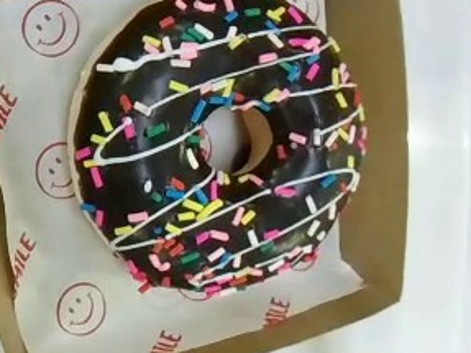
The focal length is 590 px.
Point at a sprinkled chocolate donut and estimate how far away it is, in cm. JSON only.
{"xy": [224, 43], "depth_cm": 15.4}
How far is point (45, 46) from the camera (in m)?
0.171
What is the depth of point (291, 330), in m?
0.200
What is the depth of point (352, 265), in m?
0.225
